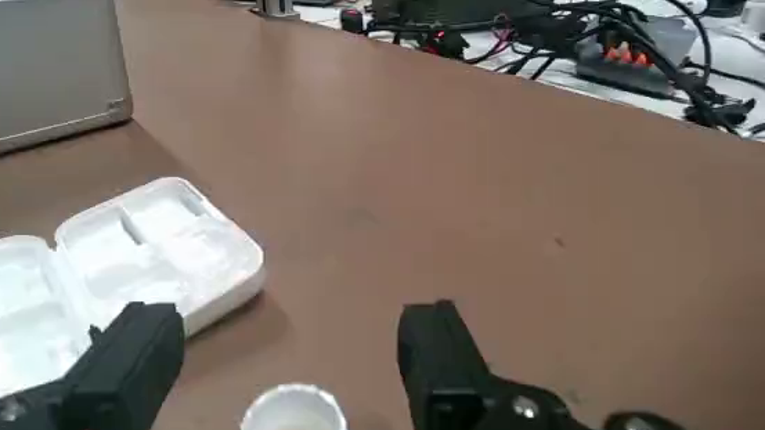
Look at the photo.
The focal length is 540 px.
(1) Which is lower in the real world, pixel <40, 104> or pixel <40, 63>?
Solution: pixel <40, 104>
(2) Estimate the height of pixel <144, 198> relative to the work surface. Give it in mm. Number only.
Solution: 19
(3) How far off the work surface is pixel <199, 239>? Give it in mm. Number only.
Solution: 22
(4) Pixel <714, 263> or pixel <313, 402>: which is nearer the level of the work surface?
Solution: pixel <714, 263>
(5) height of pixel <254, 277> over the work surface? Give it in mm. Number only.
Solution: 20
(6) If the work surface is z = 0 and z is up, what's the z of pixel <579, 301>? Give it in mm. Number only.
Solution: 0
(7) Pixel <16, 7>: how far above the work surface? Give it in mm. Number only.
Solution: 106
